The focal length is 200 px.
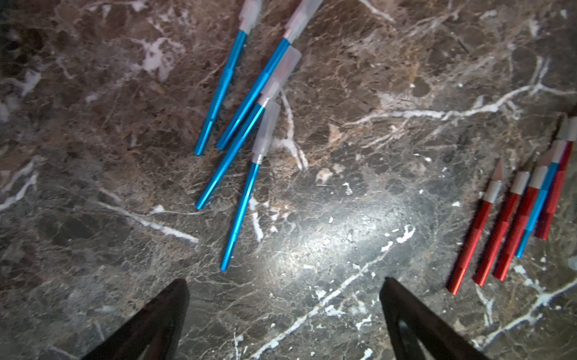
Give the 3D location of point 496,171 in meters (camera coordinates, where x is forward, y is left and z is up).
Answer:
(0.198, -0.209, 0.003)

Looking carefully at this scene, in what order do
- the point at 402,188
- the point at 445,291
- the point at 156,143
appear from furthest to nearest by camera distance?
the point at 445,291
the point at 402,188
the point at 156,143

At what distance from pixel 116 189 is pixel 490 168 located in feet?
1.121

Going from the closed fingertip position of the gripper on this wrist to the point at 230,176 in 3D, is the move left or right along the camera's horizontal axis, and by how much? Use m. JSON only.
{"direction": "left", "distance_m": 0.046}

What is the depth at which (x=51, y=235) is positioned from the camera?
16.8cm

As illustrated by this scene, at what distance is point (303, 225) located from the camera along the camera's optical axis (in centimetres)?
18.8

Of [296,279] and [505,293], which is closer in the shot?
[296,279]

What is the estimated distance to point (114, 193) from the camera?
0.551ft

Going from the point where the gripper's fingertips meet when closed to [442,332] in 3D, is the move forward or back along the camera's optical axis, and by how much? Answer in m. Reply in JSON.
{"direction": "back", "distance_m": 0.032}

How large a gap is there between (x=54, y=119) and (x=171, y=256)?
13.5cm

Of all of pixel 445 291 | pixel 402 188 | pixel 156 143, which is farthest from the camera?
pixel 445 291

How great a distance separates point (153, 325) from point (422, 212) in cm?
22.2

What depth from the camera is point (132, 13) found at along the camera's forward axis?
0.150m

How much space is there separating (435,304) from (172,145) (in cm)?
29.9

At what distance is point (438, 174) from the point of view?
0.193 metres

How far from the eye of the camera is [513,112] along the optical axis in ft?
0.625

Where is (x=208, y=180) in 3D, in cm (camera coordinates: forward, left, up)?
(17.4, 6.4, -0.4)

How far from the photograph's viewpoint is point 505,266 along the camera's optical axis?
207mm

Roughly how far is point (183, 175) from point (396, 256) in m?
0.214

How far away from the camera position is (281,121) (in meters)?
0.173

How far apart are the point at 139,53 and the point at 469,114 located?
0.286 m

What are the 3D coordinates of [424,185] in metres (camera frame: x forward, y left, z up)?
(0.193, -0.135, -0.010)

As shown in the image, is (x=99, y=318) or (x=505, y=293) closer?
(x=99, y=318)

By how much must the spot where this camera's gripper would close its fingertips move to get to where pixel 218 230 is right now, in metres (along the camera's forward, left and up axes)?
(0.086, 0.058, 0.004)

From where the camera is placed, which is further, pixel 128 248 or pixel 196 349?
pixel 196 349

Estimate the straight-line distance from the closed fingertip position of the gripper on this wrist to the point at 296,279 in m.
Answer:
0.110

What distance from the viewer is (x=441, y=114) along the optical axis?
184 mm
